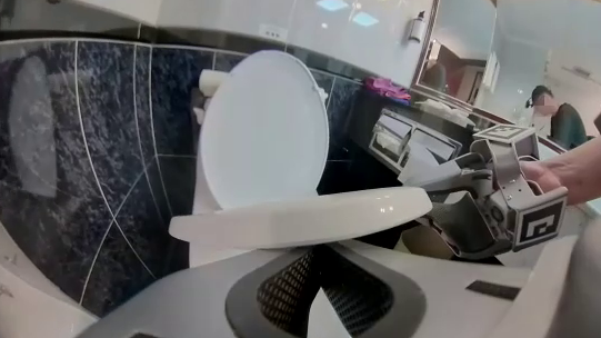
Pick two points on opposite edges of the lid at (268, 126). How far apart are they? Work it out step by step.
True size ≈ 34.2 cm
Edges: (200, 136), (327, 119)
Size in the image = √((327 - 200)² + (136 - 119)²) = 128 px
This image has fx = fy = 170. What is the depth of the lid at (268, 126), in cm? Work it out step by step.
Depth = focal length × true size / size in the image = 170 × 34.2 / 128 = 45.4 cm
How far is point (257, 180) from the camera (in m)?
0.45
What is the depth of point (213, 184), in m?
0.39
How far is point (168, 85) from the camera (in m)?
0.44
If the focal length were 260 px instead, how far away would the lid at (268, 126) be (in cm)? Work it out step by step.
Depth = focal length × true size / size in the image = 260 × 34.2 / 128 = 69.5 cm
